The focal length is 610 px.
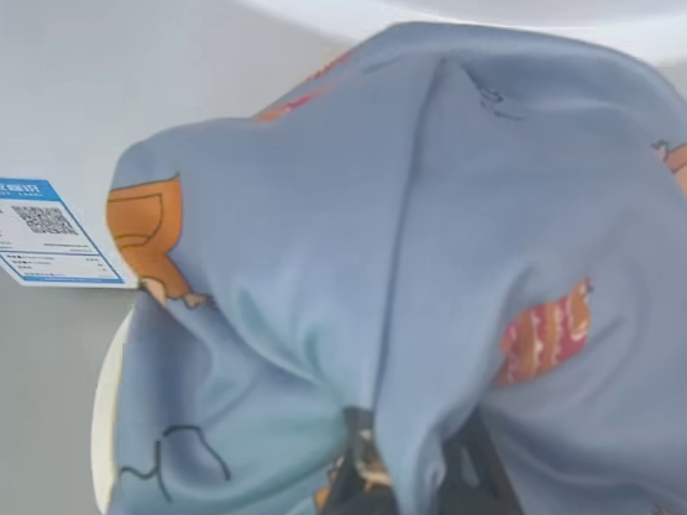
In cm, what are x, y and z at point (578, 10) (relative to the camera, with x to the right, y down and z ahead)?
(8.8, -9.3, 22.1)

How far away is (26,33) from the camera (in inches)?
9.18

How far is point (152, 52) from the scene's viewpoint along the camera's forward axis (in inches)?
9.34

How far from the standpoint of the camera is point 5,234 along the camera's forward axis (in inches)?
13.46

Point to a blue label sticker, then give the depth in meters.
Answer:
(24, 231), 0.338 meters

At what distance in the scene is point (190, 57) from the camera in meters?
0.238

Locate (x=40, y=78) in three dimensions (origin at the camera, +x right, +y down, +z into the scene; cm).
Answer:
(-11.4, -6.8, 25.0)

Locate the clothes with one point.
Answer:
[415, 241]

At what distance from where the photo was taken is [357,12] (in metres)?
0.223

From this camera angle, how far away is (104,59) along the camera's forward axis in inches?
9.48

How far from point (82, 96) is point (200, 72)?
2.00 inches

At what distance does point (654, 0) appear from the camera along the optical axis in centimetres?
21.4

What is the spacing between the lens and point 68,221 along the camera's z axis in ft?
1.076
